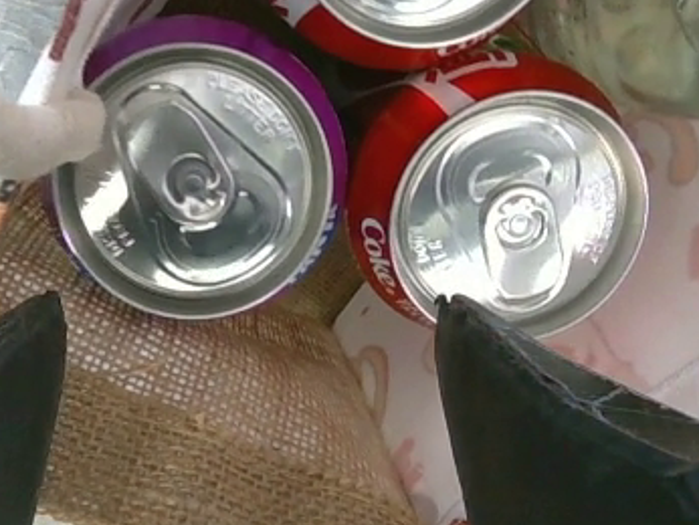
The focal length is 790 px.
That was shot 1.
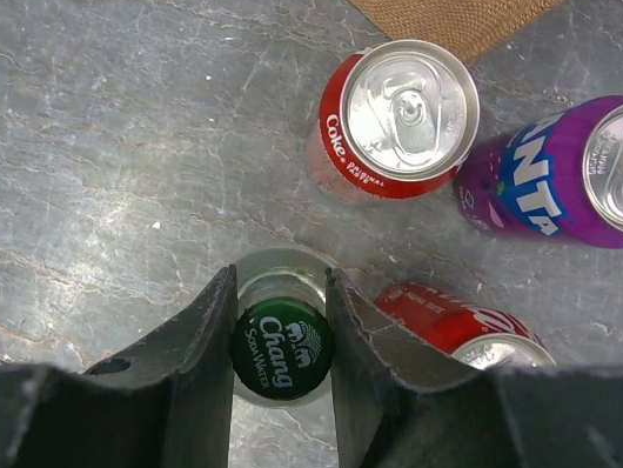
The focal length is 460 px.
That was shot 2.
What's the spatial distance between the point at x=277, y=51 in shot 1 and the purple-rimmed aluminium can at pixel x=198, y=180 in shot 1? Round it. roughly 1in
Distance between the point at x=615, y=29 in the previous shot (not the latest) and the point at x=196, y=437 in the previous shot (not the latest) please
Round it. roughly 4in
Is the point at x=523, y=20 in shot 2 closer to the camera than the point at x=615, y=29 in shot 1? no
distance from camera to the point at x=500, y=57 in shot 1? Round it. roughly 6in
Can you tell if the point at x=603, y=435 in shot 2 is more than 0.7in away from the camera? yes
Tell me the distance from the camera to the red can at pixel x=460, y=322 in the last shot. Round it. roughly 8in
